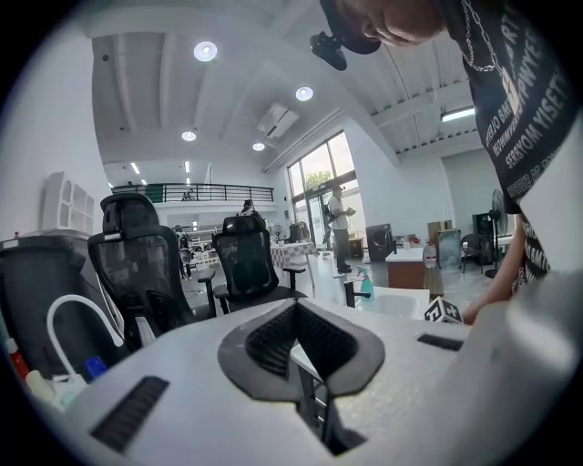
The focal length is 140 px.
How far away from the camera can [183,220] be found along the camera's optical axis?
16.578 feet

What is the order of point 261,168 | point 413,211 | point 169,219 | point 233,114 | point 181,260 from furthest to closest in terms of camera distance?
point 261,168
point 169,219
point 233,114
point 181,260
point 413,211

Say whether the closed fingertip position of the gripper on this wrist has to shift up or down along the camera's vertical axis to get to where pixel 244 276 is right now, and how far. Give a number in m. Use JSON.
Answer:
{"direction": "down", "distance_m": 0.333}

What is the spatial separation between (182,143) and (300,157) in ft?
17.78

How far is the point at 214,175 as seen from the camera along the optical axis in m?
5.65

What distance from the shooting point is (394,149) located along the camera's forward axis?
8.987 feet

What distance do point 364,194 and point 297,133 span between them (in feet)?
11.82

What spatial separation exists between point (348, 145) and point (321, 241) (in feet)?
12.55

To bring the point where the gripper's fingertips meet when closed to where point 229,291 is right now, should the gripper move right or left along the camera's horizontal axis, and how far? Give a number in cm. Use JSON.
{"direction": "left", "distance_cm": 52.4}

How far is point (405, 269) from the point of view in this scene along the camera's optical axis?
1246 millimetres

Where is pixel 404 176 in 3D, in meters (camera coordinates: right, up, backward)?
(3.015, 1.492, -2.936)

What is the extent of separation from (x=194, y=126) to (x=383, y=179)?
7193 millimetres

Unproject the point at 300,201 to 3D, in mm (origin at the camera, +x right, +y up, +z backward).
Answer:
(366, 1395, -6274)

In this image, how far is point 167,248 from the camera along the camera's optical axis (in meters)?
0.43

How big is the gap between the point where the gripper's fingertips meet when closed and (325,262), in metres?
4.08

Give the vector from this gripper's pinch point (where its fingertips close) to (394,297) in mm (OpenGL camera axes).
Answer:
(583, -325, -532)

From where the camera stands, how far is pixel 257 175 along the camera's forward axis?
6.68 meters

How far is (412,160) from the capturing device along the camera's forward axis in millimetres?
2709

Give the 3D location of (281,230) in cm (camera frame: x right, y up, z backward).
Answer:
(-48.5, 4.3, -644.7)

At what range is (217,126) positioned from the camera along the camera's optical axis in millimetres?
4491

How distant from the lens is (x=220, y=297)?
0.69 metres

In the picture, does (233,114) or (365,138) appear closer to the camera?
(365,138)

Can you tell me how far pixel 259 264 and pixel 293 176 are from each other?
596.8 centimetres

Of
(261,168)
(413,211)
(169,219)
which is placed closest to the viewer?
(413,211)

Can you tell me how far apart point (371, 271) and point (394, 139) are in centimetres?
298.6

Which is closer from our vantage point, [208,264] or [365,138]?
[365,138]
